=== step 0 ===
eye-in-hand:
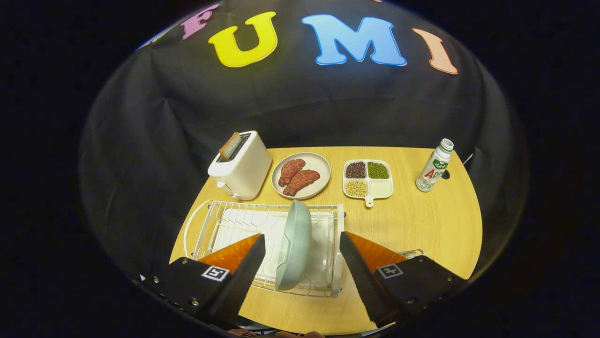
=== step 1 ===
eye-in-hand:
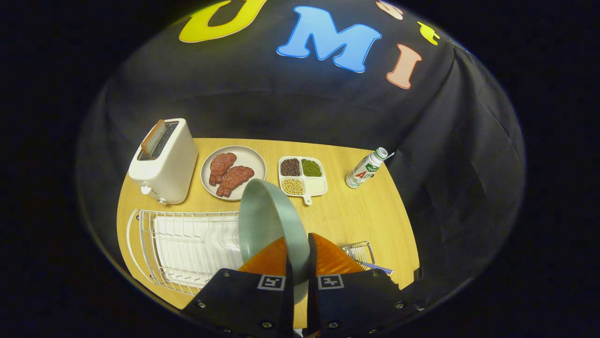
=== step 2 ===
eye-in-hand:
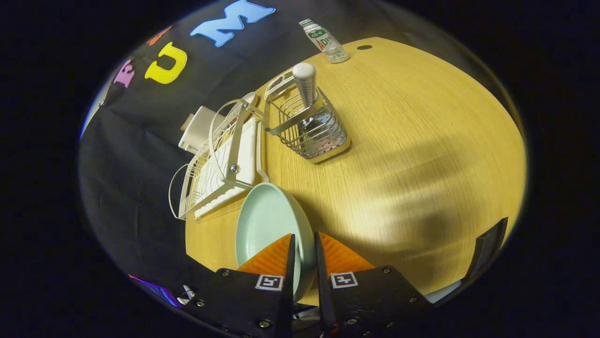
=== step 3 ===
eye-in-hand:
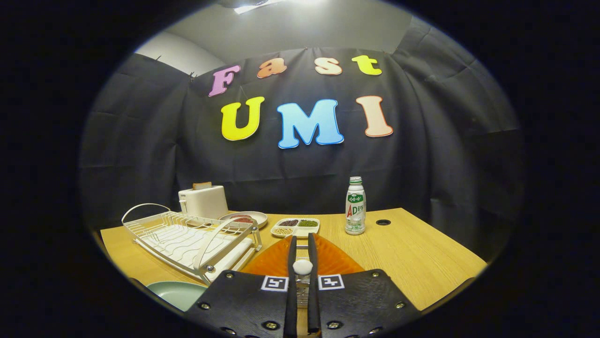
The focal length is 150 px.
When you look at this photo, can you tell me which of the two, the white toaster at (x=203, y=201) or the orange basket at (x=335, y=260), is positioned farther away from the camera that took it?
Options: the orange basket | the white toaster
the white toaster
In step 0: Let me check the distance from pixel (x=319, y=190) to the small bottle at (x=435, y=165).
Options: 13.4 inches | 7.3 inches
13.4 inches
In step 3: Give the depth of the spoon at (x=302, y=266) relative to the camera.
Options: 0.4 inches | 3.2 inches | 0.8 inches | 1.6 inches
3.2 inches
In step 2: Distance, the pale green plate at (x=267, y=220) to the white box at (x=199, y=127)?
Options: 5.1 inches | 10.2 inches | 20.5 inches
20.5 inches
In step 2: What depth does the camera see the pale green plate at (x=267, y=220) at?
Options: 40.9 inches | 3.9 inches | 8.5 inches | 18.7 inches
8.5 inches
